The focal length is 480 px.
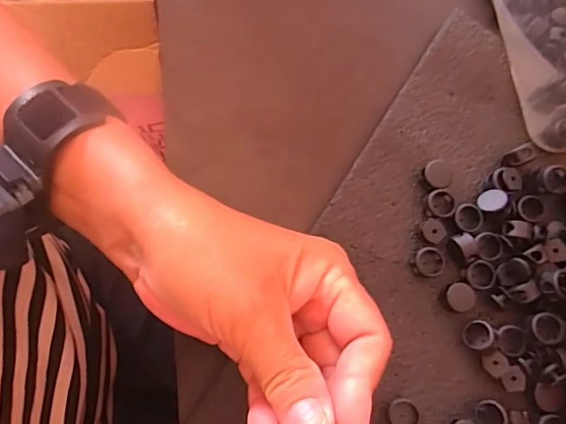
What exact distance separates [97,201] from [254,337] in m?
0.092

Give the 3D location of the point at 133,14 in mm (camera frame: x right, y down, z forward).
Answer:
(-153, -203, 490)

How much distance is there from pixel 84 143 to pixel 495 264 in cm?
23.0

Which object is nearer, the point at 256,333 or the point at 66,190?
the point at 256,333

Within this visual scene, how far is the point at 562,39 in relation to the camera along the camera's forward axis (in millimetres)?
324

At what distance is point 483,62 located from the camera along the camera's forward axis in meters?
0.319

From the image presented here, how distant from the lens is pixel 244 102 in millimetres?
305

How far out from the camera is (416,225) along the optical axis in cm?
29.3

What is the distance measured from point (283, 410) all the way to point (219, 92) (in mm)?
201

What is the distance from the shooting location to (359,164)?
0.965 feet

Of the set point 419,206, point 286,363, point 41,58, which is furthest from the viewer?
point 419,206

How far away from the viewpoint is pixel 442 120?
1.013ft

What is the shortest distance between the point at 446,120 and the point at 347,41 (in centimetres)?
8.3

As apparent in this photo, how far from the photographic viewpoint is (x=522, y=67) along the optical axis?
1.051 ft

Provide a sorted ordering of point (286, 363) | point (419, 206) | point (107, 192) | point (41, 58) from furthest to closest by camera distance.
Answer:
point (419, 206)
point (41, 58)
point (107, 192)
point (286, 363)

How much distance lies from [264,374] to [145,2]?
1.409 feet

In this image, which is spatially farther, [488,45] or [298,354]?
[488,45]

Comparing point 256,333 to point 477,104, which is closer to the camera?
point 256,333

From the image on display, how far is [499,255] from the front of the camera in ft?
0.939

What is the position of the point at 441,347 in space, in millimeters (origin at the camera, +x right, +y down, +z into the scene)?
(90, 77, 281)

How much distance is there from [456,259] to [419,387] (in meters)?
0.076

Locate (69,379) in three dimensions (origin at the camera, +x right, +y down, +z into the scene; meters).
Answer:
(-0.145, 0.114, 0.320)

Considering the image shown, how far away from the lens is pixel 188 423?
10.20 inches
